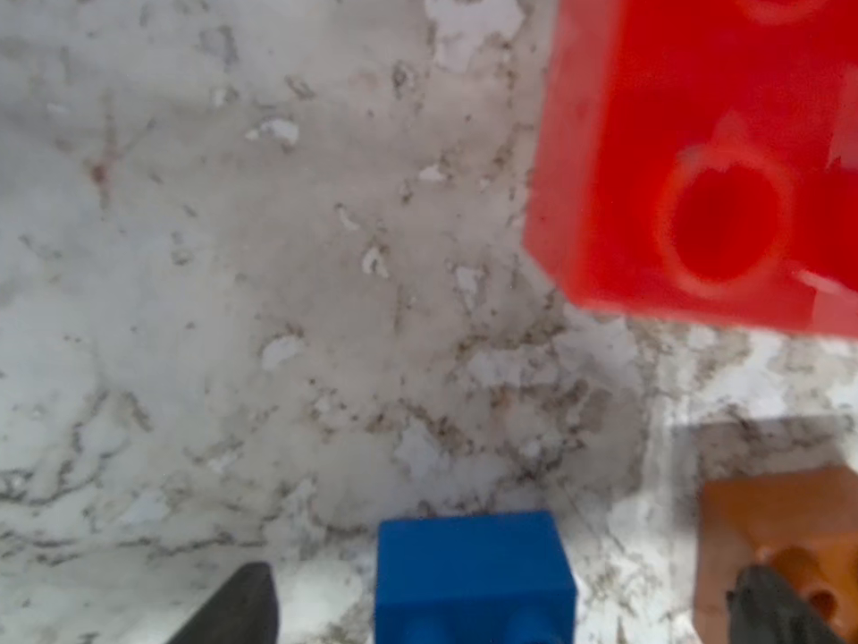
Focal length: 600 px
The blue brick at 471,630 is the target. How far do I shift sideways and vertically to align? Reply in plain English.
In the plane perpendicular to the gripper's axis, the tool must move to align with the blue brick at 471,630 by 0.4 centimeters left and 0.1 centimeters down.
